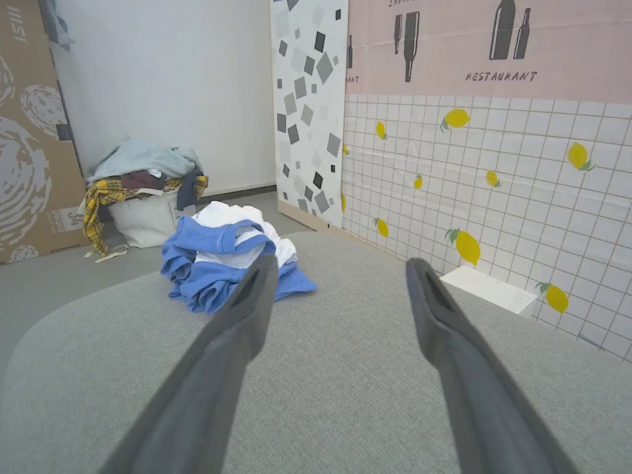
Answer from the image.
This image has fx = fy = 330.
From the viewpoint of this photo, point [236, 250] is 42 cm away.
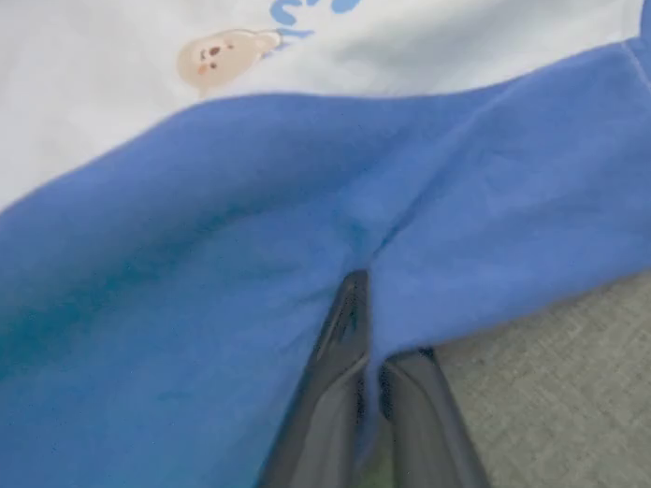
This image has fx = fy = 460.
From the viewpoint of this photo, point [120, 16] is 13 cm away.
